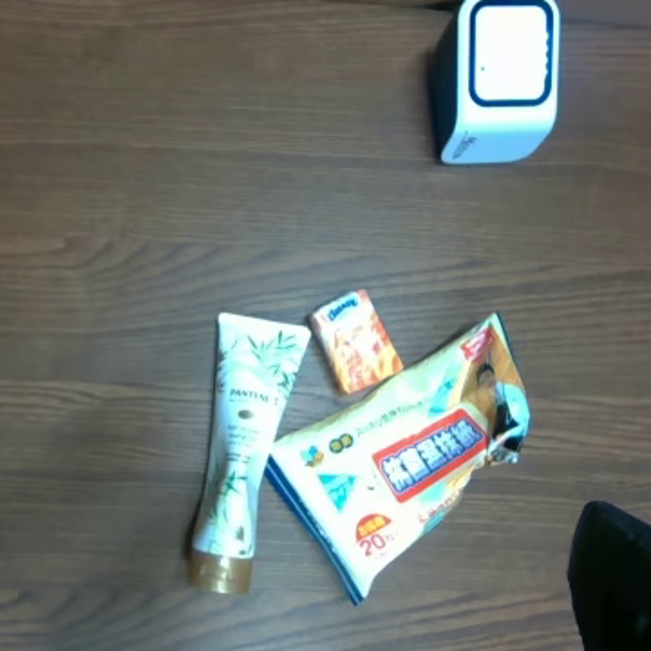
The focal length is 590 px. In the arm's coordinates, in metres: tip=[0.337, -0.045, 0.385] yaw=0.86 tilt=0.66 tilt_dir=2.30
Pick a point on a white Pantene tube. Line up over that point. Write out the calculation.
White Pantene tube: at (259, 344)
Spot straight below the gripper: (197, 461)
Offset right in the picture ≈ 0.046 m
Offset up in the picture ≈ 0.095 m
Picture right, in the arm's axes = (cos(yaw), sin(yaw)) = (cos(0.86), sin(0.86)) = (0.652, 0.758)
Picture up, in the arm's axes = (-sin(yaw), cos(yaw)) = (-0.758, 0.652)
Move = offset right × picture right + offset up × picture up = 0.046 × (0.652, 0.758) + 0.095 × (-0.758, 0.652) = (-0.042, 0.097) m
Goal = tip + move = (0.337, -0.045) + (-0.042, 0.097) = (0.295, 0.052) m
Length of the move = √((-0.042)² + 0.097²) = 0.106 m
Lined up before moving (within 0.02 m)? 0.106 ≥ 0.02, so no
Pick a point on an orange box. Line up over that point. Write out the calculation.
Orange box: at (348, 326)
Spot straight below the gripper: (197, 461)
Offset right in the picture ≈ 0.118 m
Offset up in the picture ≈ 0.111 m
Picture right, in the arm's axes = (cos(yaw), sin(yaw)) = (cos(0.86), sin(0.86)) = (0.652, 0.758)
Picture up, in the arm's axes = (-sin(yaw), cos(yaw)) = (-0.758, 0.652)
Move = offset right × picture right + offset up × picture up = 0.118 × (0.652, 0.758) + 0.111 × (-0.758, 0.652) = (-0.007, 0.162) m
Goal = tip + move = (0.337, -0.045) + (-0.007, 0.162) = (0.330, 0.117) m
Length of the move = √((-0.007)² + 0.162²) = 0.162 m
Lined up before moving (within 0.02 m)? 0.162 ≥ 0.02, so no
